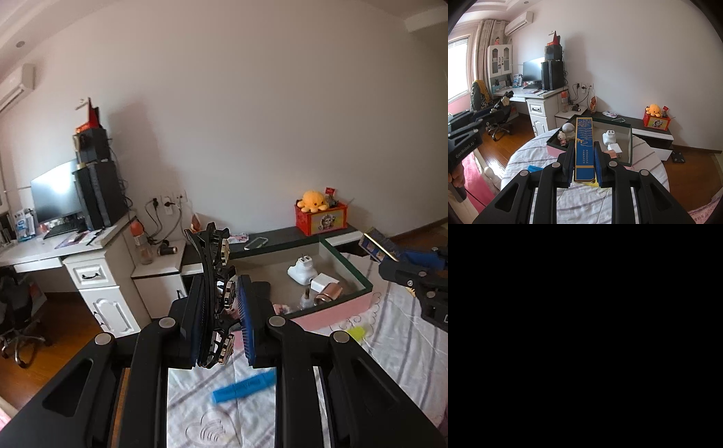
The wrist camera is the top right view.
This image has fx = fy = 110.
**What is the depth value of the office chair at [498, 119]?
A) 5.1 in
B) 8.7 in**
A

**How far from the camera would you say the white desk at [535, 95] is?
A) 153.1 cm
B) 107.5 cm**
B

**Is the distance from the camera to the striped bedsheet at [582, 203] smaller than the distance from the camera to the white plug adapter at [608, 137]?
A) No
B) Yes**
B

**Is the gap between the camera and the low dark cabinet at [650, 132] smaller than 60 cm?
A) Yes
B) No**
B

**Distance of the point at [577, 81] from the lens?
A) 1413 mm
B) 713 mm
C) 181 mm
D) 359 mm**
A

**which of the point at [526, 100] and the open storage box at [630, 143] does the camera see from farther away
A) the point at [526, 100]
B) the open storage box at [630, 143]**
A

